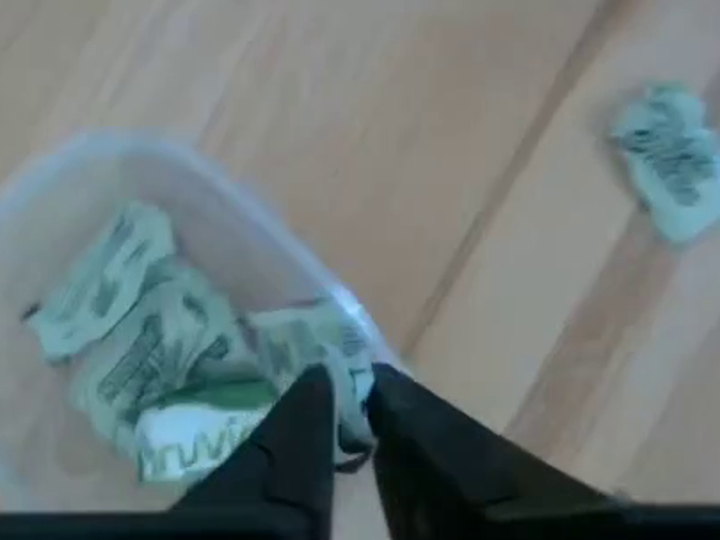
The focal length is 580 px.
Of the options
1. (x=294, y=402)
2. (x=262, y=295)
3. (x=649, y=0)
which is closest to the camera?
(x=294, y=402)

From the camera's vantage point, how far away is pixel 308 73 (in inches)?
7.16

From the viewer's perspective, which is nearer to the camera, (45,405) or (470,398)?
(45,405)

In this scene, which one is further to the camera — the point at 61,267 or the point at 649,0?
the point at 649,0

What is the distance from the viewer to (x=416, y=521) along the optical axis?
0.255 ft

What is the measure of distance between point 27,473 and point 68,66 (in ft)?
0.422

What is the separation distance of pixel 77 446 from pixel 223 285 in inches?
2.74

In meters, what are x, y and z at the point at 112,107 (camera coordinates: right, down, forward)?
(-0.077, -0.051, 0.171)

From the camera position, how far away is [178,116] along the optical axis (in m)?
0.175

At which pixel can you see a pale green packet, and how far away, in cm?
(320, 350), 14.3 cm

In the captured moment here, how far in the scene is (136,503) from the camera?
17.5 centimetres

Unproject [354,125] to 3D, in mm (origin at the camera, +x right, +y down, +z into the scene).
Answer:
(-2, -46, 185)

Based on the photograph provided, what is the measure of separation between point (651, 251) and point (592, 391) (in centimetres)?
5.1

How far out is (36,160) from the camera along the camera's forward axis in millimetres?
167

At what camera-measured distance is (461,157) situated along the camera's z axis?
0.192m

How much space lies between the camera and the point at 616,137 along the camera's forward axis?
0.201 meters

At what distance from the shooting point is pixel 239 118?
0.586 feet

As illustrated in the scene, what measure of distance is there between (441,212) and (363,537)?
111 mm
